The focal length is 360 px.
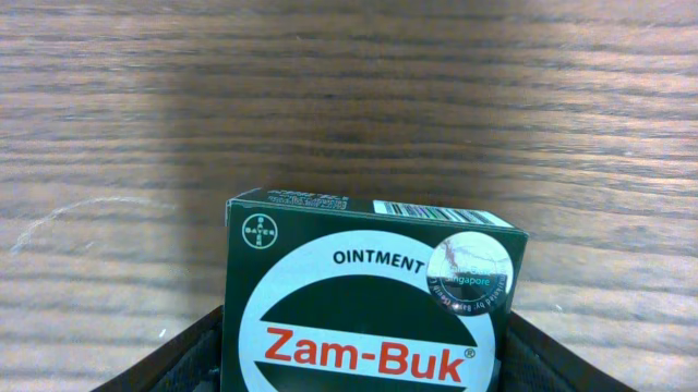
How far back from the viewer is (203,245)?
0.346 feet

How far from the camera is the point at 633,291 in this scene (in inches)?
4.31

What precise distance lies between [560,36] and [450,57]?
3.1 centimetres

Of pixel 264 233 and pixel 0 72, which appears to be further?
pixel 0 72

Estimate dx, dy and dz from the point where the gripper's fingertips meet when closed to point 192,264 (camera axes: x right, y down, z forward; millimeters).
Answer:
(-47, -14, 11)

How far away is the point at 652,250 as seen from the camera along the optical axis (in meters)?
0.107

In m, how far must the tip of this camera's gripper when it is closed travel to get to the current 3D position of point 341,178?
0.040

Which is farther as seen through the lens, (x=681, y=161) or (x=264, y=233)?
(x=681, y=161)

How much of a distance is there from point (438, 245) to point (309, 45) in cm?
6.4

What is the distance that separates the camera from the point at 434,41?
0.316ft

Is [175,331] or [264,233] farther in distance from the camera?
[175,331]

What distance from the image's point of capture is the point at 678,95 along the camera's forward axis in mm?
100

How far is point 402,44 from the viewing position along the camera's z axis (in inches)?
3.80

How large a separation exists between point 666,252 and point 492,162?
0.062 metres

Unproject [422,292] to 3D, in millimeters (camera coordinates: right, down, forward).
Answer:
(15, 20, 75)

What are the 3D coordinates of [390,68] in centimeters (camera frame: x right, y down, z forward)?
(1.1, -3.6, 9.8)

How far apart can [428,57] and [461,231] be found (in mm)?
51

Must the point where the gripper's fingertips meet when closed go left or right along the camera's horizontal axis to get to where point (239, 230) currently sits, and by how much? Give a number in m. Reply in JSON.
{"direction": "left", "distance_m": 0.022}

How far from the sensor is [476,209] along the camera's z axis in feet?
0.343

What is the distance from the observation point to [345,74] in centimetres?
9.8

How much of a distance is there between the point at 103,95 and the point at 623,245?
0.520 ft

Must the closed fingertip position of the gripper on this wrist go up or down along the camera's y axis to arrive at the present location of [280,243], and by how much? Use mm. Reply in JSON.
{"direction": "up", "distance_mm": 24}

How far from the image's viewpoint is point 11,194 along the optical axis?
10.2 centimetres

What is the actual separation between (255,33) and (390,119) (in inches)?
1.72

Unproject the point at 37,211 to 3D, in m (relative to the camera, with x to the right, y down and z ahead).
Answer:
(-0.092, 0.004, 0.103)
